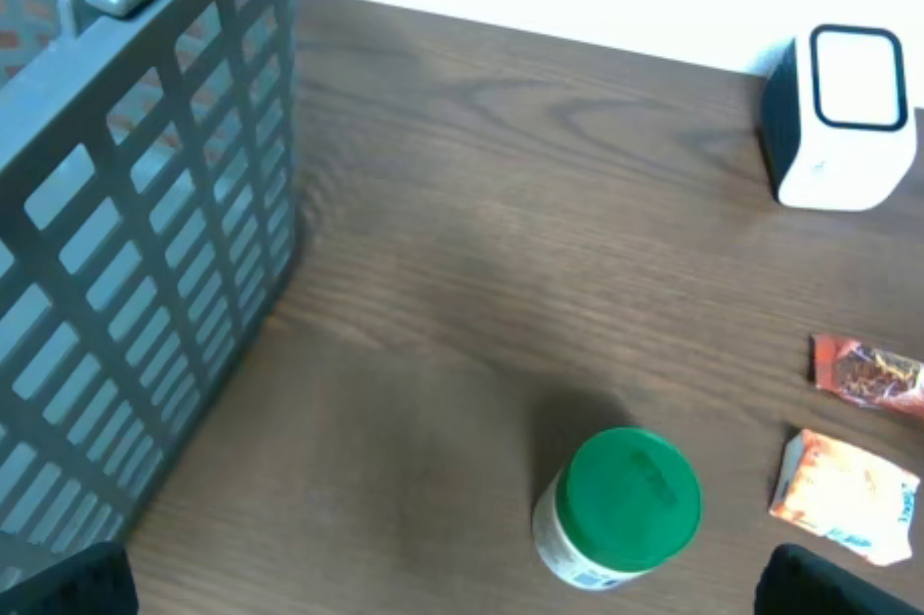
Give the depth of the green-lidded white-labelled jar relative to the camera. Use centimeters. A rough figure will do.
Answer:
Around 31 centimetres.
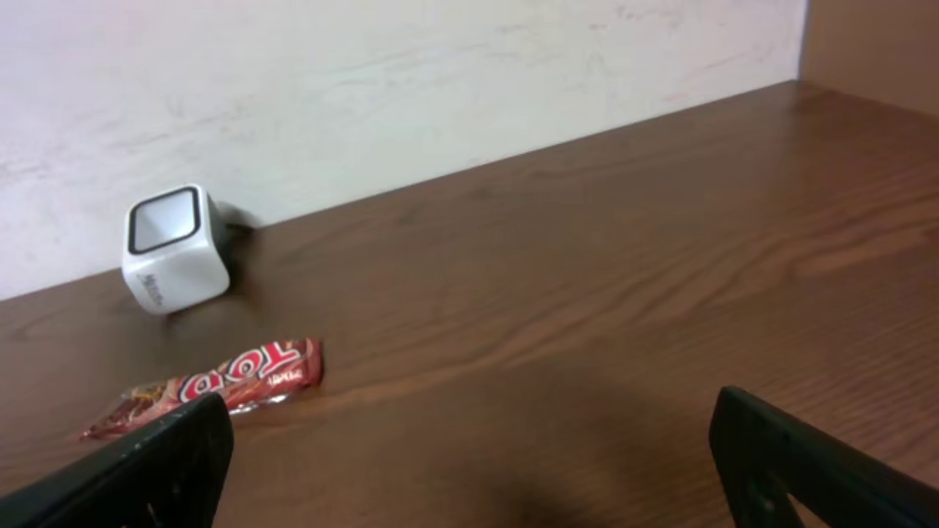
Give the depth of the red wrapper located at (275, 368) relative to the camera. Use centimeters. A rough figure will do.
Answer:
Around 34 centimetres.
